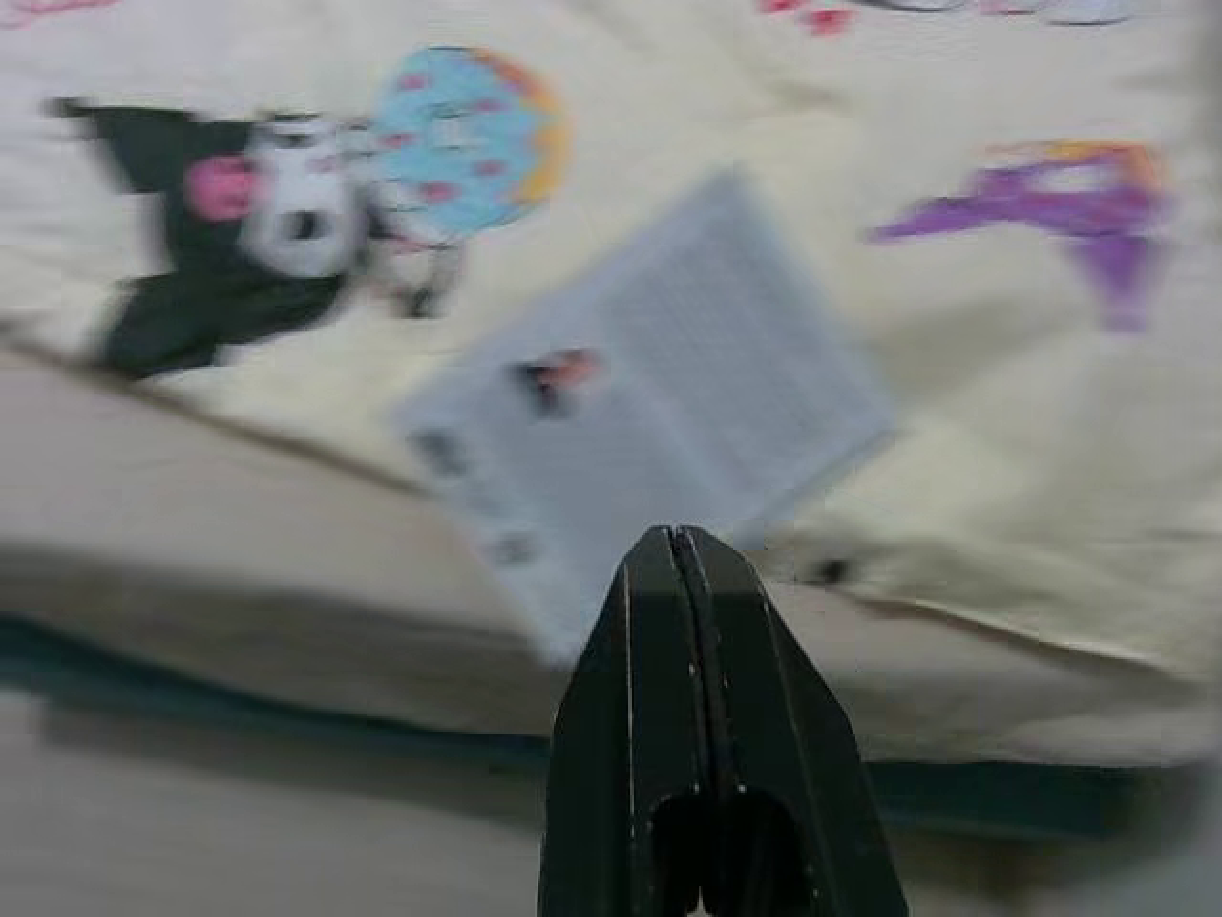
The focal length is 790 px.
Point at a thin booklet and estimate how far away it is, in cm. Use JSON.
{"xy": [684, 386], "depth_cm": 37.2}
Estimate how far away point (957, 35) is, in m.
0.473
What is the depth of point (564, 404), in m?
0.371
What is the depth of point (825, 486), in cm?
37.4
